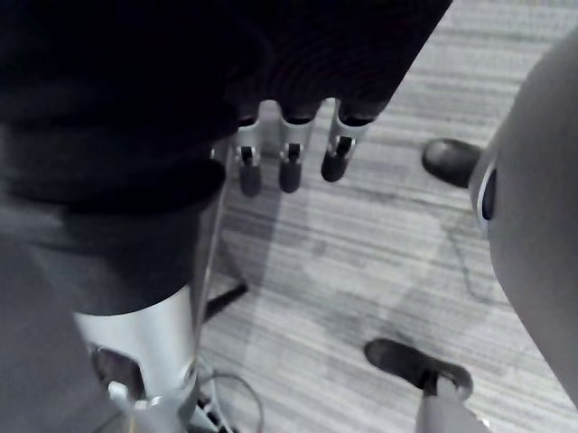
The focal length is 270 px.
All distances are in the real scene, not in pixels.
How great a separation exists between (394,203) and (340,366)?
0.373 metres

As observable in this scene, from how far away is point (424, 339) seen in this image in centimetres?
53.8

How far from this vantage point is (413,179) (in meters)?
0.518

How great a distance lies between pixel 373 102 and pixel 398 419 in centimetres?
68.5

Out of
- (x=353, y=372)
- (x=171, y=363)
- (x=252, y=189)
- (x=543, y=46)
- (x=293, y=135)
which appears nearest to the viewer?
(x=171, y=363)

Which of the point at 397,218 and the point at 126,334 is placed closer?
the point at 126,334

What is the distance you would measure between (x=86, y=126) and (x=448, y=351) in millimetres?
648

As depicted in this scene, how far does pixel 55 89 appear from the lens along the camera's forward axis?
0.038 meters

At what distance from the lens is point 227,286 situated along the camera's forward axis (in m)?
0.693

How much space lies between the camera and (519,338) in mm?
482

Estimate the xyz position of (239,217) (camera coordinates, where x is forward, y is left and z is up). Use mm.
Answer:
(662, 100, 20)

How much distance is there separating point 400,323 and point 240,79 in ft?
1.952

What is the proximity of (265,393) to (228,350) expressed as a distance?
0.140 m

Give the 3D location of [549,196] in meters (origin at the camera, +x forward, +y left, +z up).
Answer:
(0.135, -0.133, 0.015)

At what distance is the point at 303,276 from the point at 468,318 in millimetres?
321

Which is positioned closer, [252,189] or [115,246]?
[115,246]

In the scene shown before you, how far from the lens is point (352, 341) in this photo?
59.0 cm

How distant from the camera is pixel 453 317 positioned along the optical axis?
0.516m

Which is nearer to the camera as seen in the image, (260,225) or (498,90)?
(498,90)

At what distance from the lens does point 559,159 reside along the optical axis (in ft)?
0.420

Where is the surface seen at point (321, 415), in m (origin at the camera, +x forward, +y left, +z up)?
(0.634, -0.095, -0.439)

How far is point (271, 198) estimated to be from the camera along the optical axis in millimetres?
629

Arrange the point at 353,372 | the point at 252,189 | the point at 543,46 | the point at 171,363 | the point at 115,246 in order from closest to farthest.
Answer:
the point at 115,246, the point at 171,363, the point at 252,189, the point at 543,46, the point at 353,372
